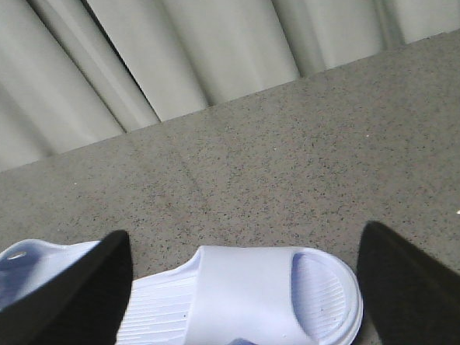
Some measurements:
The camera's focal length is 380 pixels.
Aim at the slipper @ [235, 296] image vertical direction ... Down.
jaw tips to the slipper @ [235, 296] forward along the approach axis ... 133 mm.
